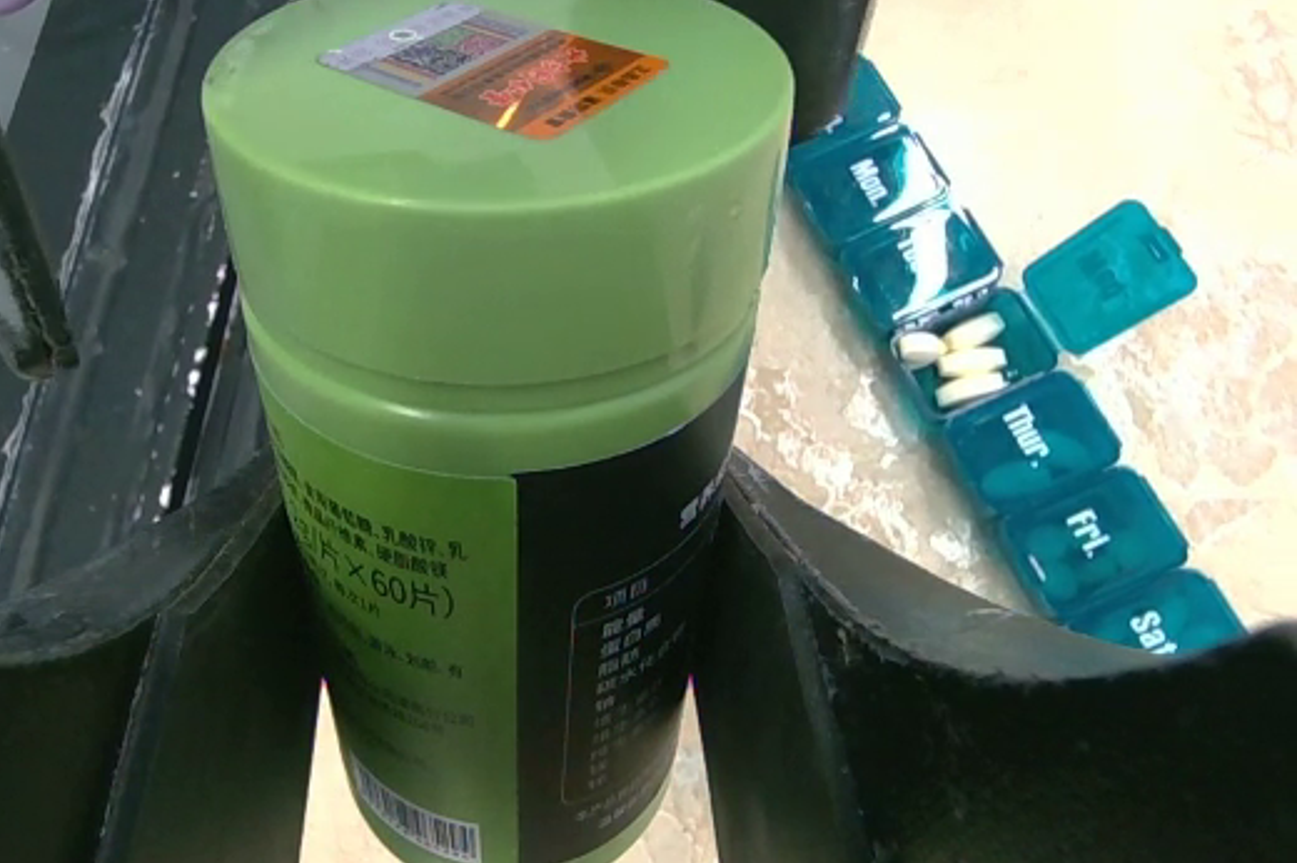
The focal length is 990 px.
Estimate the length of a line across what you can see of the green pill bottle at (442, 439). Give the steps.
Real size: about 4.3 cm
Opposite edges: (279, 473), (741, 378)
Size in the image = sqrt((741 - 279)^2 + (473 - 378)^2) = 472 px
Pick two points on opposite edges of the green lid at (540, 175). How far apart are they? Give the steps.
Real size: about 4.3 cm
Opposite edges: (218, 175), (779, 175)
Size in the image = 779 - 218 = 561 px
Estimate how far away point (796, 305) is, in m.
0.309
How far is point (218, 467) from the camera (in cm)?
33.6
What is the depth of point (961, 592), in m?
0.084
